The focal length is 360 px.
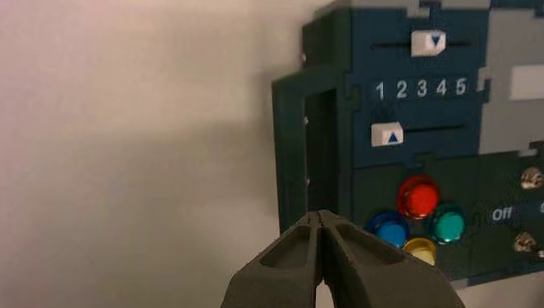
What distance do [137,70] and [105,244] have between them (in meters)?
0.14

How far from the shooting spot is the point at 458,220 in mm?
249

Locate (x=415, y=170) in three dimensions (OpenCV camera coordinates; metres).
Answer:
(0.101, 0.012, 0.243)

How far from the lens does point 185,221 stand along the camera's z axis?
1.001 feet

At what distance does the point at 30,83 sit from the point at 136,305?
194mm

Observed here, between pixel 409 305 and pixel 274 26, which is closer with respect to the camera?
pixel 409 305

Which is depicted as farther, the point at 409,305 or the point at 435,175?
the point at 435,175

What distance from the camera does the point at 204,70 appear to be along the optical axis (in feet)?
0.94

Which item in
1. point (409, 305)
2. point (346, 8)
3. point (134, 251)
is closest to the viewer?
point (409, 305)

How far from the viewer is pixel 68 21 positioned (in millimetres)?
262

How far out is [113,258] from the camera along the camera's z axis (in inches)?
11.80

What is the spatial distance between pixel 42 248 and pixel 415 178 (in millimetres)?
289

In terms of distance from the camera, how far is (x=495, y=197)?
10.37 inches

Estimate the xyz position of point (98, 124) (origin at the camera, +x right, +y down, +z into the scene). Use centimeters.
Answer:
(-13.0, -2.2, 27.9)

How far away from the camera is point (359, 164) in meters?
0.23

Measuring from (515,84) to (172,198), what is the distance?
0.907ft

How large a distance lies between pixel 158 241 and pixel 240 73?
6.09 inches

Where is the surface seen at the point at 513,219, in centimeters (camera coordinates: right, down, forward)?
(19.4, 5.2, 27.2)

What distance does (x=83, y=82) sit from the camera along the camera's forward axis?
0.27 metres

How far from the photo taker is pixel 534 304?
38.8 cm

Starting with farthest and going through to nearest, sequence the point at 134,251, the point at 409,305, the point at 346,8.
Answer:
the point at 134,251 → the point at 346,8 → the point at 409,305

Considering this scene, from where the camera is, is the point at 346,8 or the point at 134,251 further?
the point at 134,251

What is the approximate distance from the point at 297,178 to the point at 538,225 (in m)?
0.21
